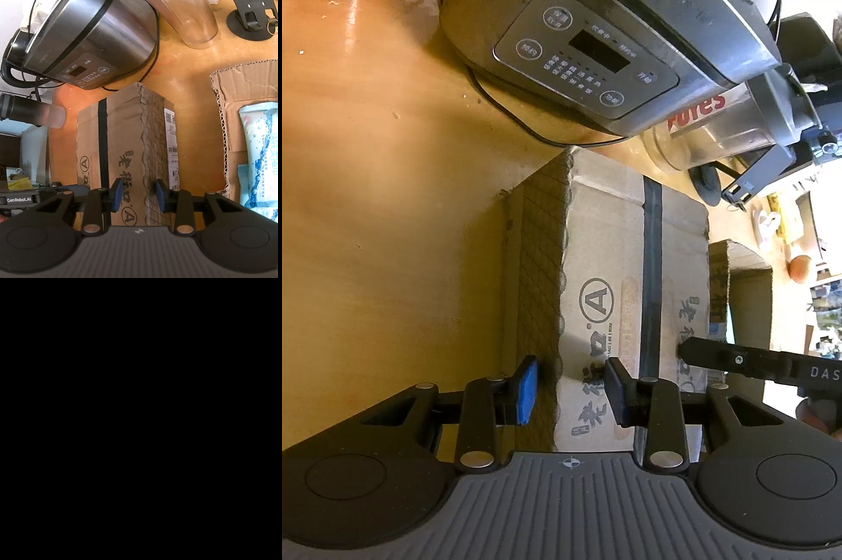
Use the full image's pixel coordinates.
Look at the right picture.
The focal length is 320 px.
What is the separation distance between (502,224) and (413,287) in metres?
0.081

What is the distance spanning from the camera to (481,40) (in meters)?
0.167

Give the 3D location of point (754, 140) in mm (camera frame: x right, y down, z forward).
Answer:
(191, -142, 256)

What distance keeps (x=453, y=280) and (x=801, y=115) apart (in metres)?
0.329

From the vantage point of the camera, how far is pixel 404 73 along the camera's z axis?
193 millimetres

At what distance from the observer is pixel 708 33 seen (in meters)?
0.129

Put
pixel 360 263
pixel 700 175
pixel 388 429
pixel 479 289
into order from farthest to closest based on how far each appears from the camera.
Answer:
pixel 700 175, pixel 479 289, pixel 360 263, pixel 388 429

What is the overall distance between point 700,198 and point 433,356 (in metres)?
0.382

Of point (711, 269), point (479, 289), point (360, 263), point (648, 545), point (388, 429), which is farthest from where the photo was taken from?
point (711, 269)

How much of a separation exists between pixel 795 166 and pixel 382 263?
57.4cm

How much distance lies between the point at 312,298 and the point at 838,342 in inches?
94.64

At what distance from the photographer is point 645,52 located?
15.8 cm

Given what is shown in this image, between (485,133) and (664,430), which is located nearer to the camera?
(664,430)

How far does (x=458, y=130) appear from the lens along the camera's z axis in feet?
0.719

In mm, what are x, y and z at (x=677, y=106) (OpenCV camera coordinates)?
(89, -137, 211)

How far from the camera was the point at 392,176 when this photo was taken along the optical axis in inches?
7.44

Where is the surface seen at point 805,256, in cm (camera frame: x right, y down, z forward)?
(57.8, -6.1, 59.8)

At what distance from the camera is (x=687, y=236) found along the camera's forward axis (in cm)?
21.7

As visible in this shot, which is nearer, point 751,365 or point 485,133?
point 751,365

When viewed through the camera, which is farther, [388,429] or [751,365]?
[751,365]

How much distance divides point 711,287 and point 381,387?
11.60 inches

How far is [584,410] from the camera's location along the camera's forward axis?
0.155m

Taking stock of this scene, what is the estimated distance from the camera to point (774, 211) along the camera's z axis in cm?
59.1
